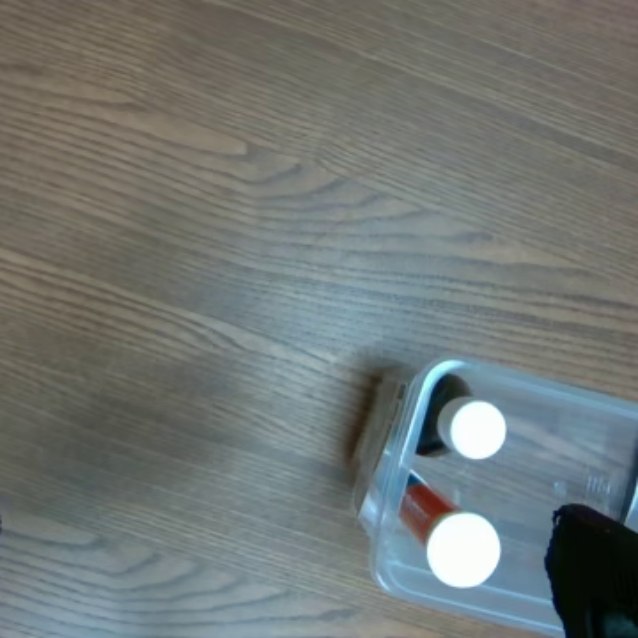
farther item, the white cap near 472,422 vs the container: container
